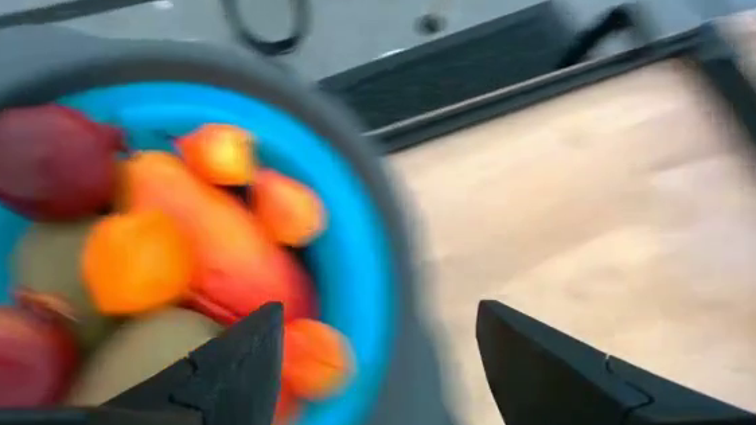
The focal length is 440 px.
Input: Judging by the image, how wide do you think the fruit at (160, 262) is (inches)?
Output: about 1.5 inches
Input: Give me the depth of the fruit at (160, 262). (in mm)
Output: about 159 millimetres
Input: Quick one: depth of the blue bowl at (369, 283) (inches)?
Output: about 7.5 inches
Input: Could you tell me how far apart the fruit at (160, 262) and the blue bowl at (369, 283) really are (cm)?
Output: about 8.5 centimetres
